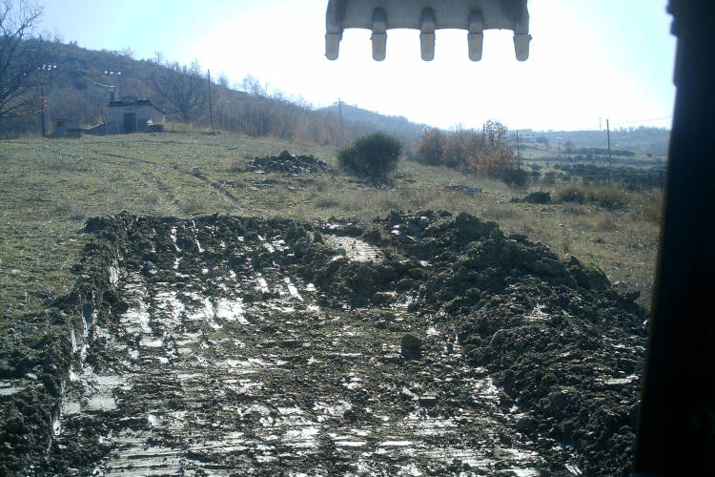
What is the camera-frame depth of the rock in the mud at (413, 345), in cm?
691.8
